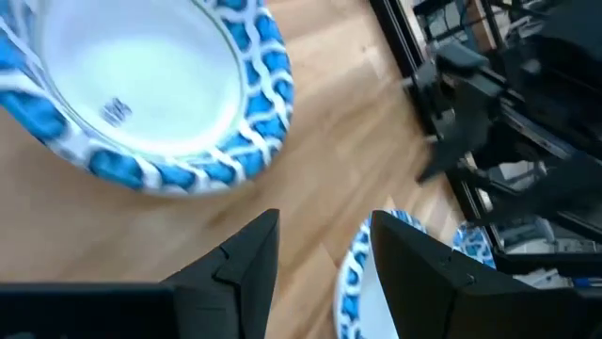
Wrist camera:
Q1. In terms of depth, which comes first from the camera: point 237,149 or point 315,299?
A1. point 237,149

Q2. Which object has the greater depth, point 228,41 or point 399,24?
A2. point 399,24

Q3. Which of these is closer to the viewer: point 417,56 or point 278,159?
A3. point 278,159

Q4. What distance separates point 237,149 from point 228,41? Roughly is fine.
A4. 97 millimeters

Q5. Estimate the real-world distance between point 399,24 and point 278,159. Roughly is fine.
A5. 361 millimeters

